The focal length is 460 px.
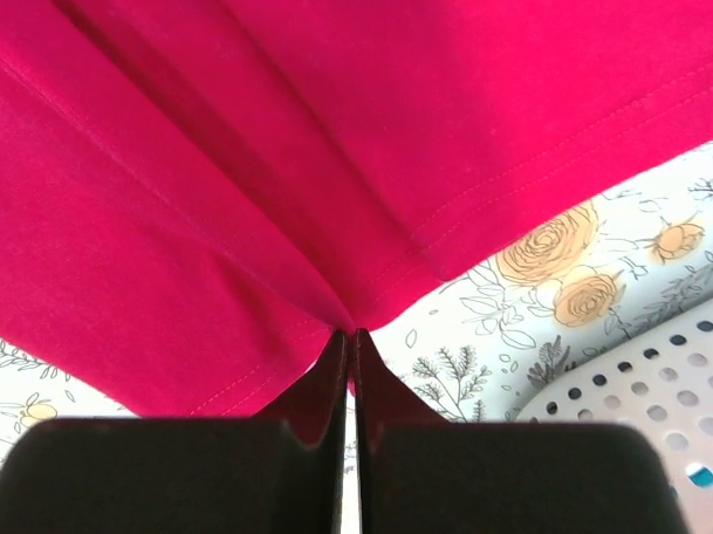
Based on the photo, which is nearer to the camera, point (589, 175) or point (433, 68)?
point (433, 68)

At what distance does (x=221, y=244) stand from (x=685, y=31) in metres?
0.139

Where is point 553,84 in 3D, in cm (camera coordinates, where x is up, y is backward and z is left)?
(5.0, -12.6, -5.4)

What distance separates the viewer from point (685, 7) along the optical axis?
119mm

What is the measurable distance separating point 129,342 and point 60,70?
0.084 meters

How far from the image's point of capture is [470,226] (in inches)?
5.76

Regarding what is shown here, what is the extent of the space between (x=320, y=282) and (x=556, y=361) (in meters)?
0.124

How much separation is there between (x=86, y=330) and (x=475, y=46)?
0.143 m

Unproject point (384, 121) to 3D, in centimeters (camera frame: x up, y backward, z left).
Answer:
(3.9, -12.5, -0.8)

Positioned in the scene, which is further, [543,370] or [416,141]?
[543,370]

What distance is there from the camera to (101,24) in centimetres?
10.3

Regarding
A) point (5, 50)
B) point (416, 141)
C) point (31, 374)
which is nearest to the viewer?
point (5, 50)

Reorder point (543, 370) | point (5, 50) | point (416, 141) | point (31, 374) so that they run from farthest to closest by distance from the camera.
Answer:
point (543, 370)
point (31, 374)
point (416, 141)
point (5, 50)

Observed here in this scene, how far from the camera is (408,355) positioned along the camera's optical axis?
186 millimetres

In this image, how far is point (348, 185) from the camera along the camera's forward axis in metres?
0.135

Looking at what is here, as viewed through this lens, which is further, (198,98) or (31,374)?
(31,374)

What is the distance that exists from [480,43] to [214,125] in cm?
7.1

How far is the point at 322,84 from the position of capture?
0.117 metres

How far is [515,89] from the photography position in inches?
4.95

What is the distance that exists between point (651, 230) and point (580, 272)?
2.9 centimetres

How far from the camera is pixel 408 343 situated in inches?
7.17

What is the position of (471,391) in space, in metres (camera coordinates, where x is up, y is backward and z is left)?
(-0.057, -0.208, -0.052)

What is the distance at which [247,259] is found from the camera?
0.453 feet
